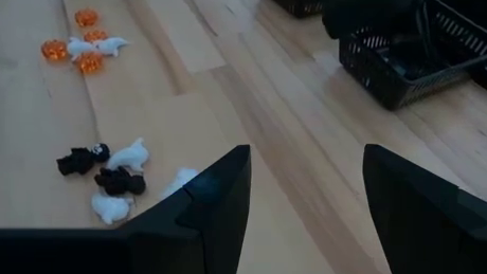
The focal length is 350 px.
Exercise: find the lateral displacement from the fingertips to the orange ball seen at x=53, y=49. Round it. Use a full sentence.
Measured sideways from the fingers, the position of the orange ball seen at x=53, y=49 is 23 centimeters to the left.
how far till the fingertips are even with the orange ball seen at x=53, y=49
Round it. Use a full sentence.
Projected onto the approach axis, the distance from the fingertips to the orange ball seen at x=53, y=49 comes to 24 centimeters.
